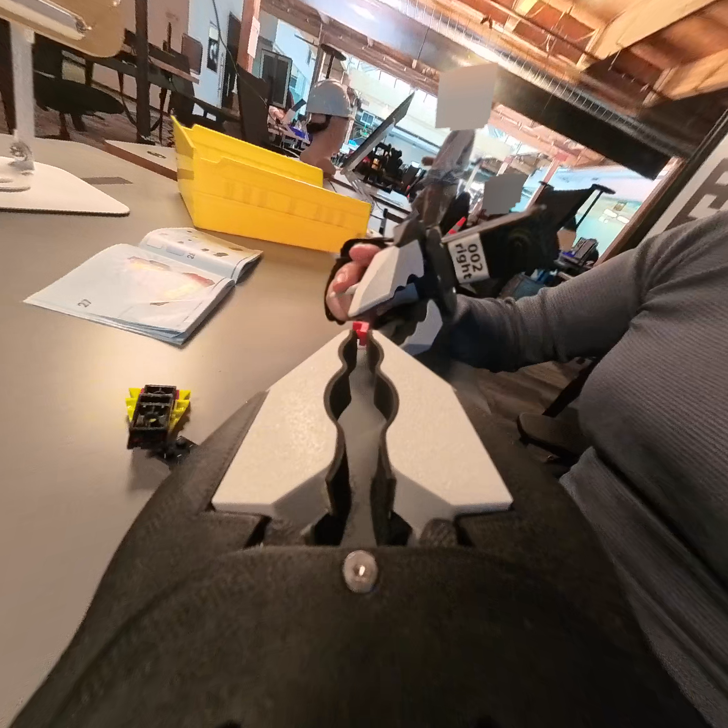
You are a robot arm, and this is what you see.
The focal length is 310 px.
How far off is point 455,51 from whoever took this picture in m? Round it.
Roughly 4.8 m.
Depth reading at point 569,90 in m? Round it.
Roughly 4.6 m.
distance from camera to point 34,66 in m? Round it.
Roughly 1.9 m.
